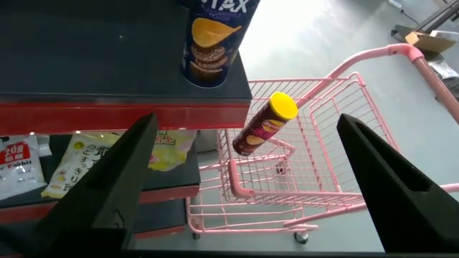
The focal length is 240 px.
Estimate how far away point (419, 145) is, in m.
1.85
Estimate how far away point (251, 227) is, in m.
1.13
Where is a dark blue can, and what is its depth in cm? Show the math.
Pixel: (214, 39)
Opposite edges: (187, 25), (237, 47)
Size in the image = √((237 − 187)² + (47 − 25)²) = 55 px
Real size ≈ 5.8 cm
Depth = focal length × real size / size in the image = 240 × 5.8 / 55 = 25.3 cm
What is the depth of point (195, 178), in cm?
67.5
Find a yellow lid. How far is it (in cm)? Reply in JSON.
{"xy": [284, 106], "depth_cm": 51.0}
